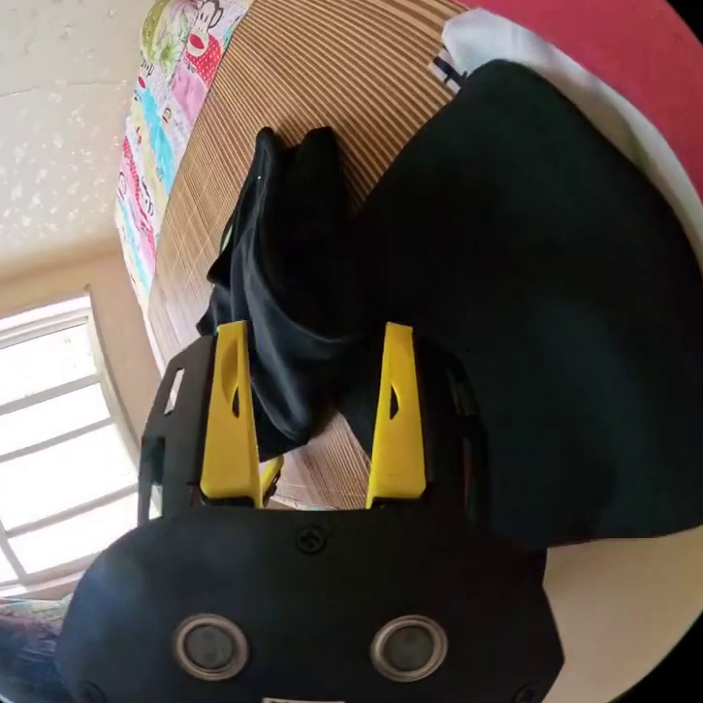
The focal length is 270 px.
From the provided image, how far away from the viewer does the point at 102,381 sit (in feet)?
4.564

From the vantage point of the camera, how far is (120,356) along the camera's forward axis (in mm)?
1403

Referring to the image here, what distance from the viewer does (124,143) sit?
0.757m

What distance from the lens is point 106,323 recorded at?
1351 millimetres

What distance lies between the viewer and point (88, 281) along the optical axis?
50.18 inches

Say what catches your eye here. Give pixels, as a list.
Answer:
- bamboo mat (310, 59)
- white garment (495, 45)
- bright window (19, 447)
- black thermal shirt (286, 272)
- larger black garment (543, 311)

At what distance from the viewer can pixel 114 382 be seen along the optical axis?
1354mm

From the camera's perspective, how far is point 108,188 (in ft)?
3.033

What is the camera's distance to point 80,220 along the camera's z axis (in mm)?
967
